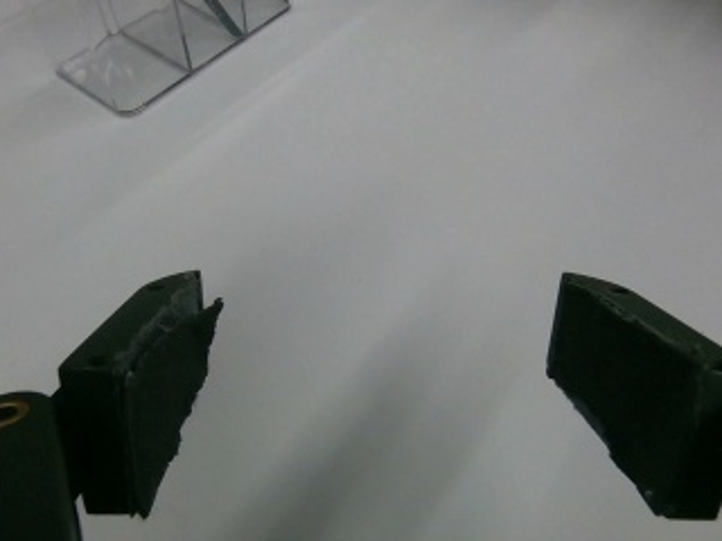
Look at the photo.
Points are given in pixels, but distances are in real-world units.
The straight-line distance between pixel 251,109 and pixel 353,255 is 4 inches.
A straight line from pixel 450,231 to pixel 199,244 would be 4 inches long.
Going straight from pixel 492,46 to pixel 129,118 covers 8 inches.
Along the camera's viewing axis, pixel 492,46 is 11 inches out.
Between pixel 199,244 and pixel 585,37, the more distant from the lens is pixel 585,37.
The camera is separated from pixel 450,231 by 8 inches.
